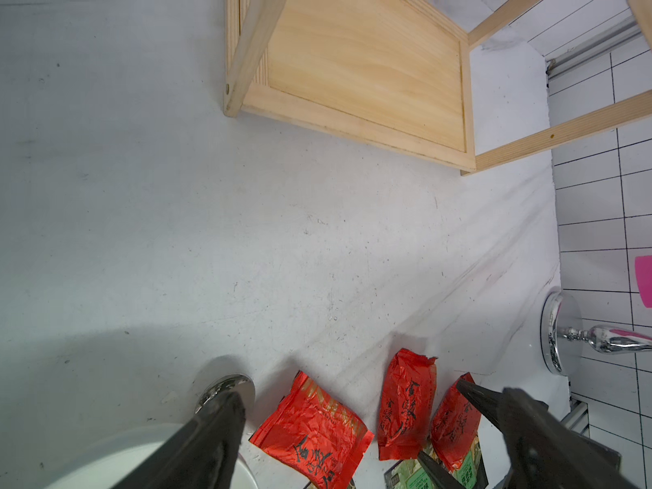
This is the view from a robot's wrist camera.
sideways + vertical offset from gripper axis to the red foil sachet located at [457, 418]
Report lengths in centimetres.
right: 10.6 centimetres, down: 21.7 centimetres
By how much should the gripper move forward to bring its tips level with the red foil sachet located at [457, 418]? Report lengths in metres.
about 0.133 metres
